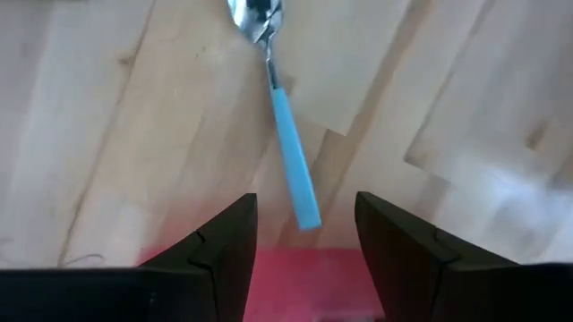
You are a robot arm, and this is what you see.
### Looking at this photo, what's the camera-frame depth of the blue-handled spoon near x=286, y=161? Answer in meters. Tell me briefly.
That's 0.181 meters.

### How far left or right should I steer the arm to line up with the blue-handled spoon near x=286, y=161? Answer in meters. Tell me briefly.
Around 0.010 meters to the left.

